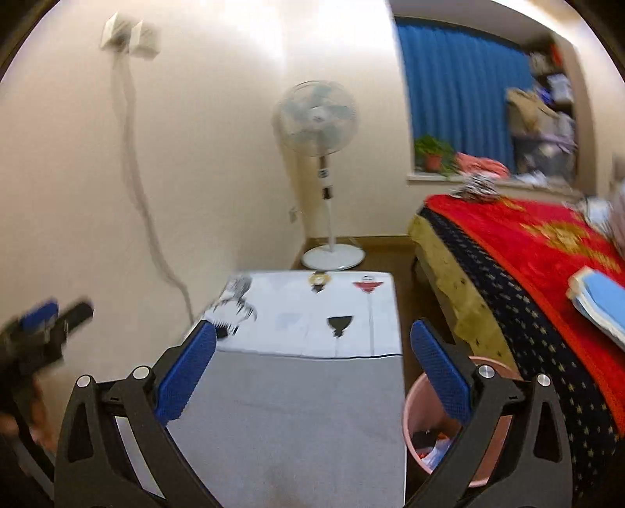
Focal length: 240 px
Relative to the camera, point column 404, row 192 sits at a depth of 5.0 ft.
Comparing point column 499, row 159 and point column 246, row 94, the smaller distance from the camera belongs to point column 246, row 94.
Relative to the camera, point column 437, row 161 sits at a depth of 5.2 ft.
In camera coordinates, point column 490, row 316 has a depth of 1.4 ft.
